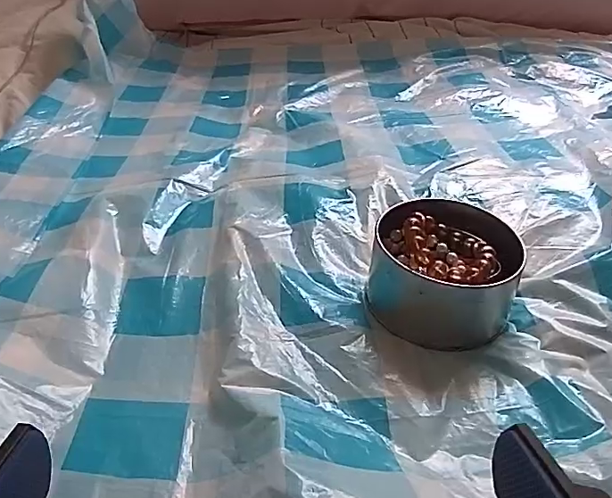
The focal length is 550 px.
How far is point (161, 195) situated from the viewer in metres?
0.448

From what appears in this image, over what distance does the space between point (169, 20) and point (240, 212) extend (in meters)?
0.646

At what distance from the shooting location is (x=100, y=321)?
324 millimetres

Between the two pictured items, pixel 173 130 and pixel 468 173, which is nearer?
pixel 468 173

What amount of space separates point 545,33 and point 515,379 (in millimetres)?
799

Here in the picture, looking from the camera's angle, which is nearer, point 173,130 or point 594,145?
point 594,145

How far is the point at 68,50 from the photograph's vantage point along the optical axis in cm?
67.8

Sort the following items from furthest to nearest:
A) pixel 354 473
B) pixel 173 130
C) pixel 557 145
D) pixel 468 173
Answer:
pixel 173 130, pixel 557 145, pixel 468 173, pixel 354 473

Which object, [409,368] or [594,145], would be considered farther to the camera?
[594,145]

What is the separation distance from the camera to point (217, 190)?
1.514 ft

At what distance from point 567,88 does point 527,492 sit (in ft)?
2.453

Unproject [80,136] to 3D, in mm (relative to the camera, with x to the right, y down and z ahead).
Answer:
(-246, -126, 564)

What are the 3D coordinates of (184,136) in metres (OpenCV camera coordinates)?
(-0.133, -0.125, 0.591)

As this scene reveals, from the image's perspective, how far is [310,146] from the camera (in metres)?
0.562

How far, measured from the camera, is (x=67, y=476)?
0.223m

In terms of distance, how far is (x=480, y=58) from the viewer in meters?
0.790

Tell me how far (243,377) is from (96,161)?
1.139 feet

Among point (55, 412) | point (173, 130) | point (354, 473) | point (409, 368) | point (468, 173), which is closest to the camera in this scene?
point (354, 473)

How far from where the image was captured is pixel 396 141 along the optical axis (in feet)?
1.860

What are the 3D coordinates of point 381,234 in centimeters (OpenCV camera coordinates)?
(4.8, -1.0, 35.1)

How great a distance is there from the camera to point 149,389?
287 mm

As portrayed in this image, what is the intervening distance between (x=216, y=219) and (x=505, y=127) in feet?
1.174

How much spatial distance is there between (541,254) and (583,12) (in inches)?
28.98
